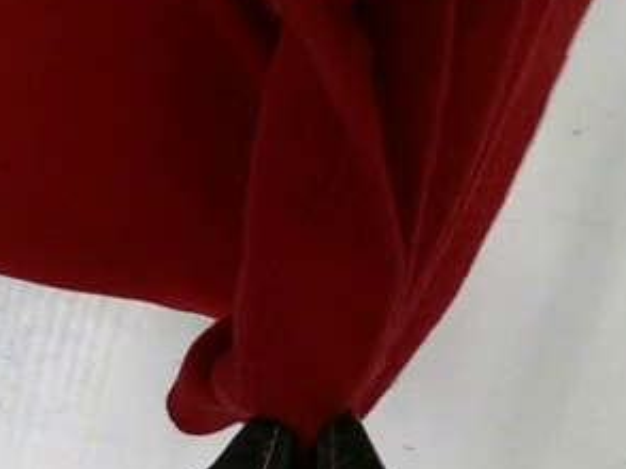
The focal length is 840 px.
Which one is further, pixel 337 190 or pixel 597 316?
pixel 597 316

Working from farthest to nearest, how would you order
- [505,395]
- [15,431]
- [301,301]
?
1. [505,395]
2. [15,431]
3. [301,301]

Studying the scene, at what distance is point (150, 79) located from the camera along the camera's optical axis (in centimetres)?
26.0

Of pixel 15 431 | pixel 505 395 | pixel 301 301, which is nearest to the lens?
pixel 301 301

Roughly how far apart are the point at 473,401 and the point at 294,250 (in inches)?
6.59

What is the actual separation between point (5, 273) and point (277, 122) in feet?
0.455

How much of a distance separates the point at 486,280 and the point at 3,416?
17.6cm

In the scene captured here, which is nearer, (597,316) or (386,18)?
(386,18)

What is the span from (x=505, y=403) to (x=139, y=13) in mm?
189

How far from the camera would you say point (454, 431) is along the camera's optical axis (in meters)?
0.312

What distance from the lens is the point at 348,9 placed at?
0.575 feet

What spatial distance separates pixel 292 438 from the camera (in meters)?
0.132

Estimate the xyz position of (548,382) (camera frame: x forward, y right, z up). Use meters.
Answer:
(0.313, 0.091, -0.057)

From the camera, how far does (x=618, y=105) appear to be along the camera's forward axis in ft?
0.953

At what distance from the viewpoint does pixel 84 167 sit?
26.3cm

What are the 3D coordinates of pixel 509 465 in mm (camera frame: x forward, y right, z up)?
(320, 78, -91)

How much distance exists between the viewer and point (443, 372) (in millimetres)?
305

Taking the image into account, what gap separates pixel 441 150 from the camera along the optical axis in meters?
0.185

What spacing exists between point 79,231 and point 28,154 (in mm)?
28

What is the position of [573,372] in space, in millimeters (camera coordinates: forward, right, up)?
(313, 101, -53)

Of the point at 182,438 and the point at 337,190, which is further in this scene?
the point at 182,438

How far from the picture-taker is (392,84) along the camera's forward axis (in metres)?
0.175
